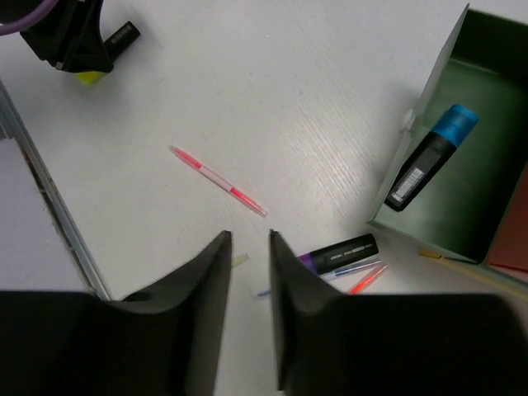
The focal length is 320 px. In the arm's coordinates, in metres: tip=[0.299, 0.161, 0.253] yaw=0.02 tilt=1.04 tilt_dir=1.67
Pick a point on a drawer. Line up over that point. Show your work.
Drawer: pixel (487, 206)
Spot straight below the gripper: (286, 245)
Offset right in the picture ≈ 0.183 m
Offset up in the picture ≈ 0.033 m
Picture right, in the arm's axes = (cos(yaw), sin(yaw)) = (cos(0.02), sin(0.02)) = (1.000, 0.020)
Picture up, in the arm's axes = (-sin(yaw), cos(yaw)) = (-0.020, 1.000)
Move = offset right · picture right + offset up · picture up = 0.183 · (1.000, 0.020) + 0.033 · (-0.020, 1.000) = (0.182, 0.037) m
New position = tip + move = (0.299, 0.161) + (0.182, 0.037) = (0.481, 0.198) m
Length of the move = √(0.182² + 0.037²) = 0.186 m
Lined up before the move (within 0.02 m)? 0.186 ≥ 0.02, so no
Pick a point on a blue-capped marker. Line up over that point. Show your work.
Blue-capped marker: pixel (431, 157)
Spot straight below the gripper: (286, 245)
Offset right in the picture ≈ 0.135 m
Offset up in the picture ≈ 0.076 m
Picture right, in the arm's axes = (cos(yaw), sin(yaw)) = (cos(0.02), sin(0.02)) = (1.000, 0.020)
Picture up, in the arm's axes = (-sin(yaw), cos(yaw)) = (-0.020, 1.000)
Move = offset right · picture right + offset up · picture up = 0.135 · (1.000, 0.020) + 0.076 · (-0.020, 1.000) = (0.133, 0.079) m
New position = tip + move = (0.299, 0.161) + (0.133, 0.079) = (0.432, 0.240) m
Length of the move = √(0.133² + 0.079²) = 0.155 m
Lined up before the move (within 0.02 m)? 0.155 ≥ 0.02, so no
